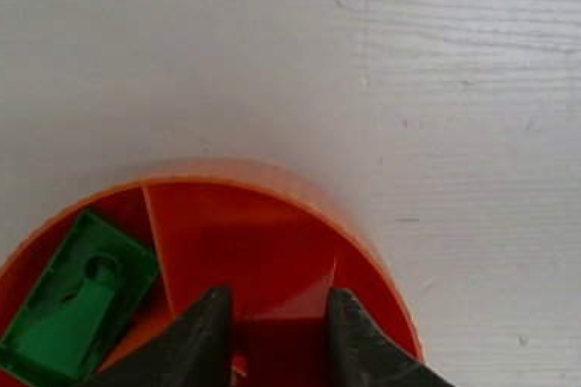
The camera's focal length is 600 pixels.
1. If x increases rightward in the image, is the image x of the dark red brick at pixel [284, 380] minus the image x of the green brick at pixel [77, 303] negative or positive?
positive
2. Which way, left or right, should the green brick at pixel [77, 303] be pushed, as seen from the camera, to bring it to the middle of the picture?
right
3. Which of the dark red brick at pixel [284, 380] or the green brick at pixel [77, 303] has the larger y coordinate if y increases upward in the image?
the green brick
4. Which of the dark red brick at pixel [284, 380] or the green brick at pixel [77, 303] survives longer if the picture is cropped downward from its top?
the dark red brick
